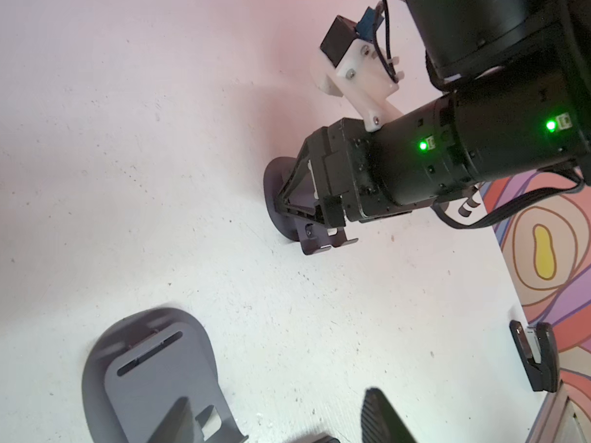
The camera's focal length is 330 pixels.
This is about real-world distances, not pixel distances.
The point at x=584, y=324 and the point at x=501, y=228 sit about 195 mm from each other.
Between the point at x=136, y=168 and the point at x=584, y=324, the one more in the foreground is the point at x=136, y=168.
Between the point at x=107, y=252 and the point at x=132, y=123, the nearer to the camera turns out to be the point at x=107, y=252.
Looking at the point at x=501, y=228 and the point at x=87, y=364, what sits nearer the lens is the point at x=87, y=364.
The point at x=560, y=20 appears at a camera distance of 161 mm.
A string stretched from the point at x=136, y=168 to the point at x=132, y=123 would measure 35 mm.
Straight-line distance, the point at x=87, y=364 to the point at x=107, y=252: 63 mm.
